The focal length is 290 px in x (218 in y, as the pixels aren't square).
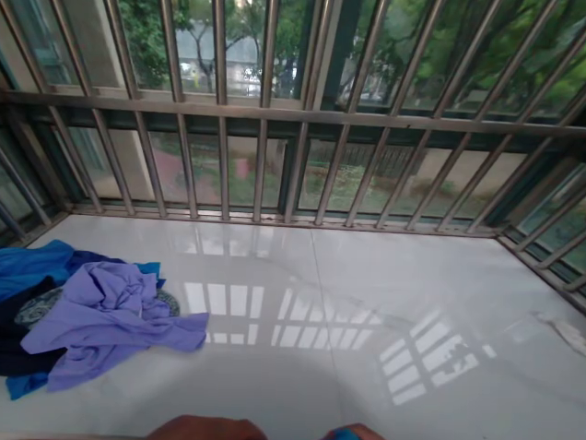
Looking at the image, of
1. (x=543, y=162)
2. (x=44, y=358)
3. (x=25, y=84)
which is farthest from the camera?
(x=543, y=162)

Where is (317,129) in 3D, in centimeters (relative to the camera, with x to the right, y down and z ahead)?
(6.0, -31.8, 79.5)

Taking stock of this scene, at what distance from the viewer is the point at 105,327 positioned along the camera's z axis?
1.464 ft

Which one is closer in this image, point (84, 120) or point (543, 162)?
point (84, 120)

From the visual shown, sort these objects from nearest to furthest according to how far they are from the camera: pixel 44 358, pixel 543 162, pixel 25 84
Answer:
1. pixel 44 358
2. pixel 25 84
3. pixel 543 162

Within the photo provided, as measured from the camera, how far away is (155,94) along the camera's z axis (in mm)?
681

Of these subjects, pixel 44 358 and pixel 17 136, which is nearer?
pixel 44 358

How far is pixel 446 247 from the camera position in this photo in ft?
3.32

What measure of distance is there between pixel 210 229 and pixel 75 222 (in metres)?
0.42

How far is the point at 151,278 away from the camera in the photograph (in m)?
0.59

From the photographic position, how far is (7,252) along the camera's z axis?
58.7cm

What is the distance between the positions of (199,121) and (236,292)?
37.30 inches

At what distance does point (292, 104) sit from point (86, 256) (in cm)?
70.9

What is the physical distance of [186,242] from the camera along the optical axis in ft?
3.25

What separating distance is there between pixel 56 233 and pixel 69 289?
0.53 metres

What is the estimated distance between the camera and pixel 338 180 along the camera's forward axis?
16.142 feet

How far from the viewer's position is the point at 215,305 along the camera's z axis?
134.9 cm

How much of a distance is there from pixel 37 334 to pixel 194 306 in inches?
38.67

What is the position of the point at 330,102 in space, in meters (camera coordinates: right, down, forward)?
(0.086, -0.372, 0.730)

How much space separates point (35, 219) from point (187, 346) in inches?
29.19

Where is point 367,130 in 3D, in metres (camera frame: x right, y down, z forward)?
(0.182, -0.294, 0.756)

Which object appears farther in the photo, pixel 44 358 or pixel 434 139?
pixel 434 139

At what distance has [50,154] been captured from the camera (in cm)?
77.7
